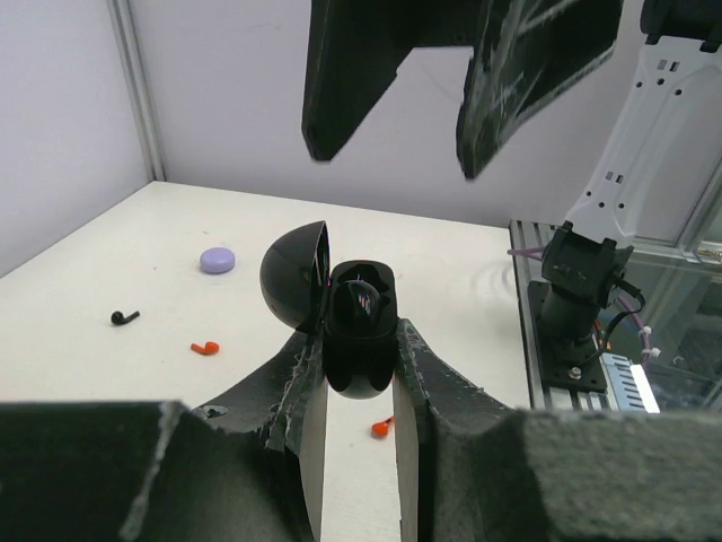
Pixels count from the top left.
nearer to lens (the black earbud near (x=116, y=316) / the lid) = lid
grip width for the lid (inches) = 0.8
